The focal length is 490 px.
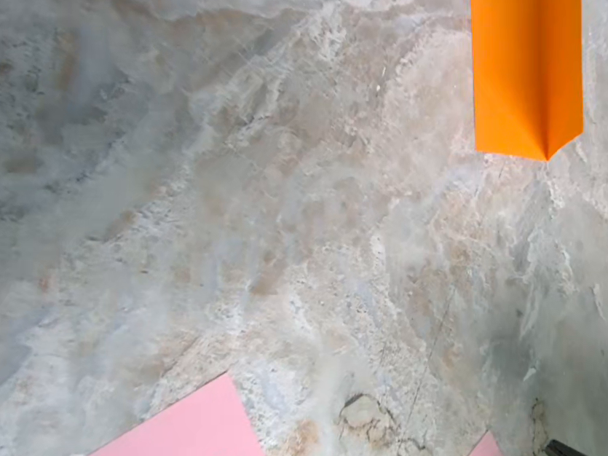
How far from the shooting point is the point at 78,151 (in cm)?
18.1

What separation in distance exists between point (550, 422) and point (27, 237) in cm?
25.9

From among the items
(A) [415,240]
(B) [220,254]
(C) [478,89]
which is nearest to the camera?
(B) [220,254]

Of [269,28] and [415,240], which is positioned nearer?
[269,28]

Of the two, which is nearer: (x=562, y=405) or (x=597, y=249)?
(x=562, y=405)

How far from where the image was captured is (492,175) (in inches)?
10.06

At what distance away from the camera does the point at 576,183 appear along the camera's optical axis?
0.940 ft

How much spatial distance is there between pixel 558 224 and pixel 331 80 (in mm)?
166

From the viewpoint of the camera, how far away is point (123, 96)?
0.187 m

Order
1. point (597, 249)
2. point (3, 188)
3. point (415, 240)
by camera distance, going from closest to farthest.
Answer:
1. point (3, 188)
2. point (415, 240)
3. point (597, 249)

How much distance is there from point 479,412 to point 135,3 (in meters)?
0.224

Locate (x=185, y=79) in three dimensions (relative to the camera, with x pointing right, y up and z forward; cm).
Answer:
(-3.9, 5.1, 19.6)

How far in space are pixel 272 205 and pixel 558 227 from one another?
0.182m

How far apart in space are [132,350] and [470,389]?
15.4 cm

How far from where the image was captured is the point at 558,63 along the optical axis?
0.259 meters

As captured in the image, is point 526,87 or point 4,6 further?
point 526,87

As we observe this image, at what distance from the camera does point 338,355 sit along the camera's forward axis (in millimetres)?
213

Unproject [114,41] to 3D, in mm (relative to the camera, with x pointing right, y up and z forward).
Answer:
(-59, 59, 187)

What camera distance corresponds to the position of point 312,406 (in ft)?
0.685

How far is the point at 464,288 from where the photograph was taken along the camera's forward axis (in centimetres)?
24.2

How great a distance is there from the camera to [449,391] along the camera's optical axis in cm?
23.5

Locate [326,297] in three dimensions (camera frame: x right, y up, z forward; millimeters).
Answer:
(12, -27, 213)
